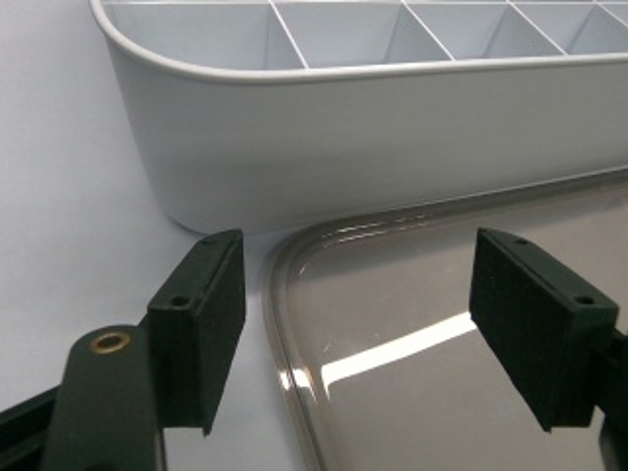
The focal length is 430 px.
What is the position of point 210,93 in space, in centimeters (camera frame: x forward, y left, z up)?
(10.6, 2.6, 3.6)

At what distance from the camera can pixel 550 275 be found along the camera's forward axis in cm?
7.8

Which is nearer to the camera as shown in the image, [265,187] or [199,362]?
[199,362]

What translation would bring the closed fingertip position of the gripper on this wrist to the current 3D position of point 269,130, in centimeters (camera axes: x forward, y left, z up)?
(0.8, 2.2, 3.8)

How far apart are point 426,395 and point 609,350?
8.3cm

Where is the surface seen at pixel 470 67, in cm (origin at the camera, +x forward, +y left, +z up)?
(12.5, -4.6, 4.9)

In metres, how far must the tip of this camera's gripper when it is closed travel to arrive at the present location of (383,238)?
0.070

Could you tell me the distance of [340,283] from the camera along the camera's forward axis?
164 mm

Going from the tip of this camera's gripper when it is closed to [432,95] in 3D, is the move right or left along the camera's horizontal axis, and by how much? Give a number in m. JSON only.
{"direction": "right", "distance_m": 0.027}

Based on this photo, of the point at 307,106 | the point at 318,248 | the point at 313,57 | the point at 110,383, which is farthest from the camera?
the point at 313,57

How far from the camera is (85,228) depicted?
160 millimetres

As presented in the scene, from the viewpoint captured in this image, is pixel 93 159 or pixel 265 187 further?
pixel 93 159

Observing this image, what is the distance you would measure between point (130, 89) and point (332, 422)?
0.374ft

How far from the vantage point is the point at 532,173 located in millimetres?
203

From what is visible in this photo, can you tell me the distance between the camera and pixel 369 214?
18.3 cm

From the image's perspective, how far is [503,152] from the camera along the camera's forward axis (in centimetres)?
17.5

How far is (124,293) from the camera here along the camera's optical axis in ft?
0.484

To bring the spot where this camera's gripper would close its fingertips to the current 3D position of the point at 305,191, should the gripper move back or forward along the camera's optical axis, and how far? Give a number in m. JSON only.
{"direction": "forward", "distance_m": 0.040}

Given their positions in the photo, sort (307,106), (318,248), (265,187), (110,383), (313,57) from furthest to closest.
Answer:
(313,57) > (318,248) > (265,187) > (307,106) > (110,383)

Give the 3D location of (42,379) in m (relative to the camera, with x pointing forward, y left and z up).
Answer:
(0.127, 0.082, -0.043)

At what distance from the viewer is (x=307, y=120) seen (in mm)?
122

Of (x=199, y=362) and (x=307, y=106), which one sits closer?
(x=199, y=362)

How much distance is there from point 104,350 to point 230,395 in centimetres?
7.8

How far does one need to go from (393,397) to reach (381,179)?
78 millimetres

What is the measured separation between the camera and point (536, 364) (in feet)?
0.254

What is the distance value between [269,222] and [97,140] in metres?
0.090

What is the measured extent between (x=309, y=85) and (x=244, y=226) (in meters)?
0.067
